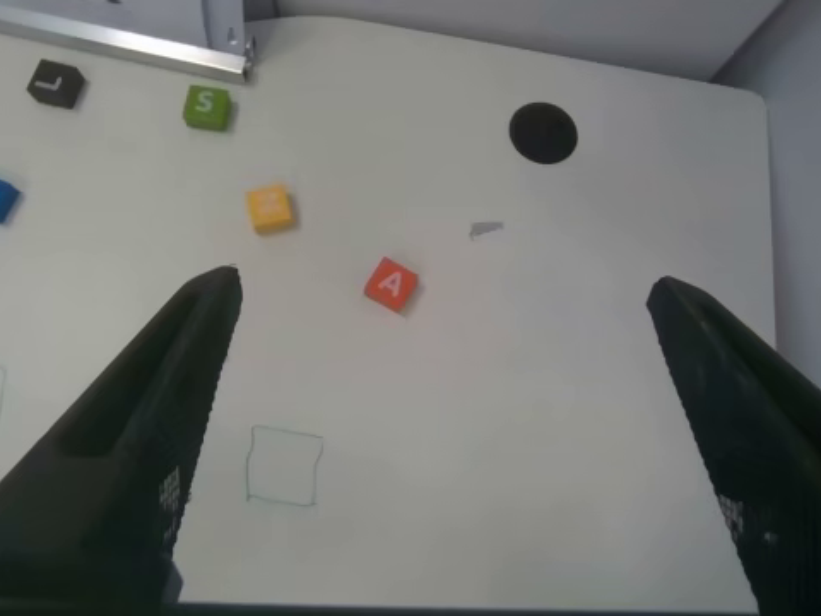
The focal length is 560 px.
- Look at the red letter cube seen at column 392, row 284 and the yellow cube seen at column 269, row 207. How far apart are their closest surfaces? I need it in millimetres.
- 71 mm.
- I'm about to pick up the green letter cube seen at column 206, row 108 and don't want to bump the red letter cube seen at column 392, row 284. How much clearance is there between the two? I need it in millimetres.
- 167 mm.
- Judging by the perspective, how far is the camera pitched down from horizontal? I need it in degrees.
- 74 degrees.
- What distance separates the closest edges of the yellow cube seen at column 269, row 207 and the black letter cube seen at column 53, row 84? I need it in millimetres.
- 162 mm.
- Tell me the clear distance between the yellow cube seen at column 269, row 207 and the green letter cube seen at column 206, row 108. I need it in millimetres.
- 64 mm.
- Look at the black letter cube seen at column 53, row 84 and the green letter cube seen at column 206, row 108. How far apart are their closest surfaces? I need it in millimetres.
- 84 mm.
